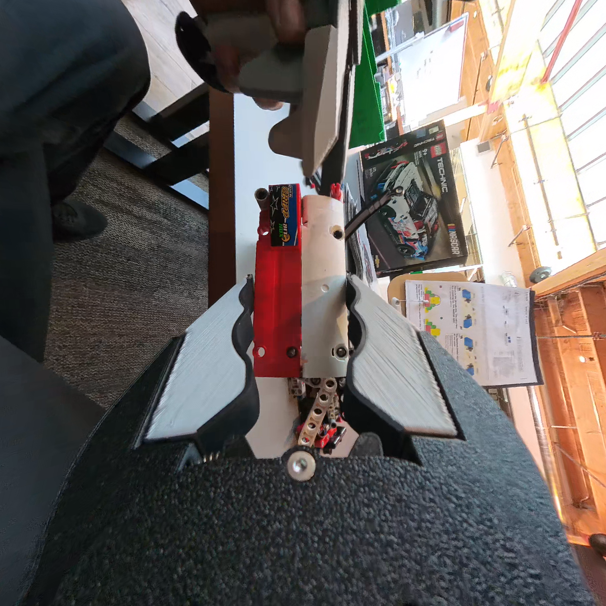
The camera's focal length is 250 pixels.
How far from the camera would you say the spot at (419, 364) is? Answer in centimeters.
8.0
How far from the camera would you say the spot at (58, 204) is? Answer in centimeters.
58.0
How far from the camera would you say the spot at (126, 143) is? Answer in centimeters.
81.6
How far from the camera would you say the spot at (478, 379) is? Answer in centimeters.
68.2
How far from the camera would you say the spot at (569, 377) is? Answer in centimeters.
463.0
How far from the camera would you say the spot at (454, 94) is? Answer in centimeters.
294.6
